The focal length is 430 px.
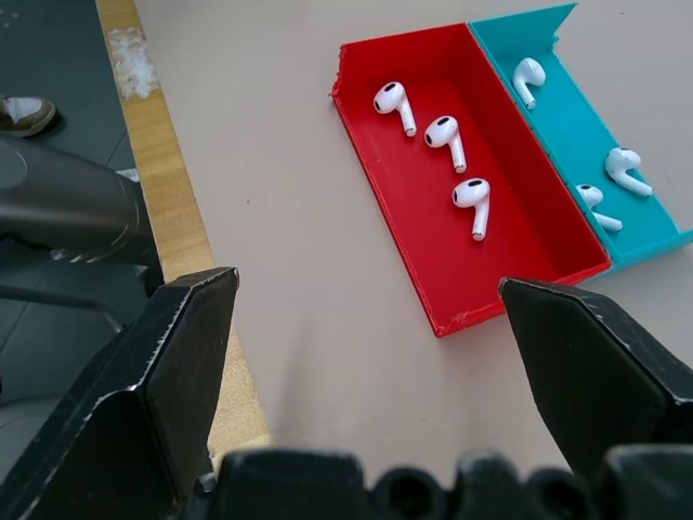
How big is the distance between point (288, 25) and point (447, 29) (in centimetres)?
9.7

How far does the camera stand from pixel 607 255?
17.8 cm

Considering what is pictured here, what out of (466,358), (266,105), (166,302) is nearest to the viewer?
(166,302)

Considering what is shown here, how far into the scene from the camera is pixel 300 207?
210 millimetres

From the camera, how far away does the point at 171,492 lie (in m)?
0.07

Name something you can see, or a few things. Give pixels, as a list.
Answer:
- two-part tray (456, 315)

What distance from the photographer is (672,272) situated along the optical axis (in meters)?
0.21

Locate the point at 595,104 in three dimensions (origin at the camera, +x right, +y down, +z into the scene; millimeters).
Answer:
(150, -91, 250)

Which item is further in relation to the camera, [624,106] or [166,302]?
[624,106]

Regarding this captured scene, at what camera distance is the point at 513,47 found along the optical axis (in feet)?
0.83

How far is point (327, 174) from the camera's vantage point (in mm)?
219

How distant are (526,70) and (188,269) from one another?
216mm

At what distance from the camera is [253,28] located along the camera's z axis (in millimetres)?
256

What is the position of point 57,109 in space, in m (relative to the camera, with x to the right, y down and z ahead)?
(-0.684, -0.360, 1.026)

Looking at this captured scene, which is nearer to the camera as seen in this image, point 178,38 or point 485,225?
point 485,225

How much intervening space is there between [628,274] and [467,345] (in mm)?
92

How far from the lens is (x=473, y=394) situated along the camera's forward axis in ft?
0.59

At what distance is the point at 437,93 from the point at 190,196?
147 millimetres
